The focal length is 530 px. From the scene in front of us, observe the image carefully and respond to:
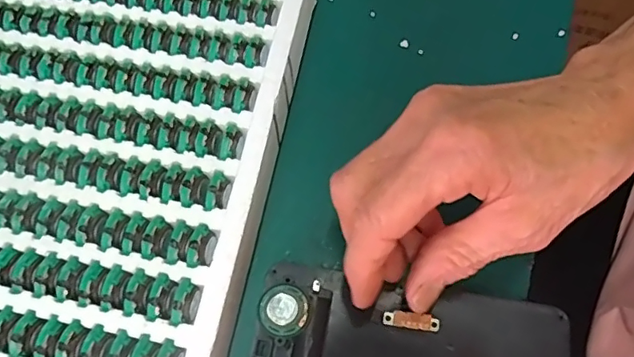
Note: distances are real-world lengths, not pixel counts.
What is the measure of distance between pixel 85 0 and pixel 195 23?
63 mm

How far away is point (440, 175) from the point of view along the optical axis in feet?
0.576

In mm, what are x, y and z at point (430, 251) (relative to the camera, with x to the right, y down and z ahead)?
(45, 29, 207)

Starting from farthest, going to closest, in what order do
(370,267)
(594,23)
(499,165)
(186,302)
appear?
(594,23)
(186,302)
(370,267)
(499,165)

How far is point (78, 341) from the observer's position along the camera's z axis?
0.215 m

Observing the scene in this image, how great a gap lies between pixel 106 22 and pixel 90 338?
15.9cm

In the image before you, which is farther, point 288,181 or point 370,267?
point 288,181

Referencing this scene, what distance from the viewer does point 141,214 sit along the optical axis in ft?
0.771

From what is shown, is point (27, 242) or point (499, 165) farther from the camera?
point (27, 242)

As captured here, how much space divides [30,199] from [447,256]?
184mm

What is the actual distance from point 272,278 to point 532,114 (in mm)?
129

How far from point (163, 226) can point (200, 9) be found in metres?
0.117

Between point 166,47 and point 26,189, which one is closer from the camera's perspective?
point 26,189

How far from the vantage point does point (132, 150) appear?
0.248 metres

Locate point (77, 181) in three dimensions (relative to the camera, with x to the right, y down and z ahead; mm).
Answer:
(-110, 1, 241)

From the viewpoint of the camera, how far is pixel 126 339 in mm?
215

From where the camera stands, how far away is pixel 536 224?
0.187 m

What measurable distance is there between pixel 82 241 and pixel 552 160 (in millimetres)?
193

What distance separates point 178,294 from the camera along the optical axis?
0.218 meters

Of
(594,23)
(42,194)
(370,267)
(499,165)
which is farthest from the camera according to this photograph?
(594,23)

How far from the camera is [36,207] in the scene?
238 mm

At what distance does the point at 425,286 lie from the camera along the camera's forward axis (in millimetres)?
211

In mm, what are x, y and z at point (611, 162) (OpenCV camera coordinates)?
(101, -5, 180)
